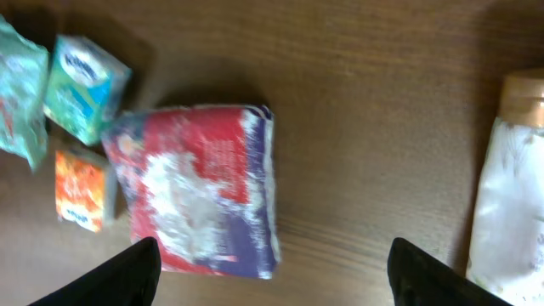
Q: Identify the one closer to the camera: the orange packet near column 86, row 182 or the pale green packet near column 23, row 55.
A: The pale green packet is in front.
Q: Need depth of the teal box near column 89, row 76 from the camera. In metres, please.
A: 0.222 m or so.
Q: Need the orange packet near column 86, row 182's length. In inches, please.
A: Best guess, 3.2 in.
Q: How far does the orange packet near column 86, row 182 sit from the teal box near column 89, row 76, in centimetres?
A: It's about 10.1 cm.
